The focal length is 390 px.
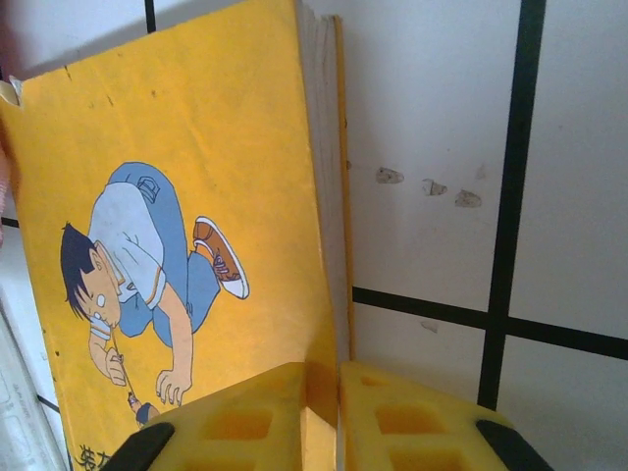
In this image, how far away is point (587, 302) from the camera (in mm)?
71

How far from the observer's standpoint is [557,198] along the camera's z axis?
7.0 centimetres

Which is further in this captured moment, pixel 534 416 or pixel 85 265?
pixel 85 265

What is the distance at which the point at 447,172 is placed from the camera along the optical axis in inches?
3.08

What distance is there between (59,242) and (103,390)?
5.7cm

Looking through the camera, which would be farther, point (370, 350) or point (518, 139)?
point (370, 350)

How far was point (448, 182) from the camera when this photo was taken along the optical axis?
79 mm

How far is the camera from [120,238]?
0.120 metres

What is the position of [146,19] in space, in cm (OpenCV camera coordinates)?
(-4.9, -6.4, 11.2)

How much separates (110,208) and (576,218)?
0.397 feet

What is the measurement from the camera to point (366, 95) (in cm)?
8.4

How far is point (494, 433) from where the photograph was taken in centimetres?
6.0

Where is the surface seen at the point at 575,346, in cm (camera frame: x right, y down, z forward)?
(5.0, 2.0, 7.3)

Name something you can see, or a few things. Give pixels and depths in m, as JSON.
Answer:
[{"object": "cover", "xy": [195, 245], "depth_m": 0.101}]

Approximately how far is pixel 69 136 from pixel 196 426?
10.1cm

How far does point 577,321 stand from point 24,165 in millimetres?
174

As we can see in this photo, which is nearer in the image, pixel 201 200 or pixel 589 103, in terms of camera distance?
pixel 589 103

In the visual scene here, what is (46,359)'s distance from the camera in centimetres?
19.6
